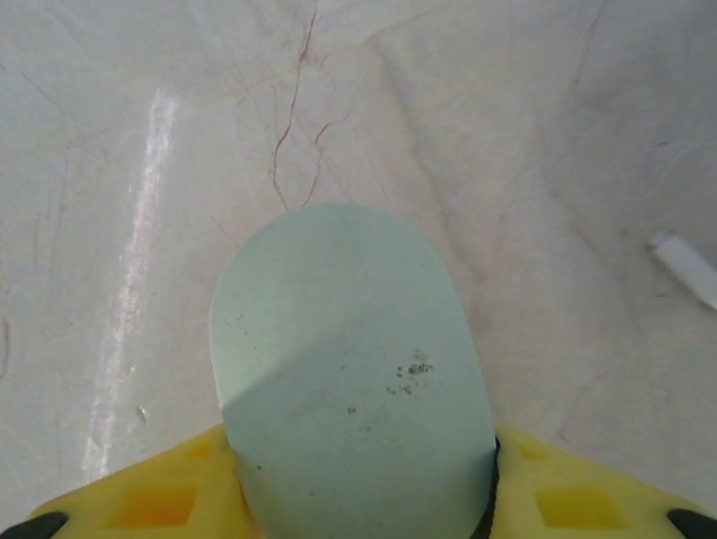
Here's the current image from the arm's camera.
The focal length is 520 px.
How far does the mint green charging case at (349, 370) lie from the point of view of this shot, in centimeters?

7.8

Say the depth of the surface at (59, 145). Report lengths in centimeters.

12.5

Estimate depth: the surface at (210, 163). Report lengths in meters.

0.124

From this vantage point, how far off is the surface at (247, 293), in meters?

0.081

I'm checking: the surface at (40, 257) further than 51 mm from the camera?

yes

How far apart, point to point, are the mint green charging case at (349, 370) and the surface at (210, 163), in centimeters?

7.1

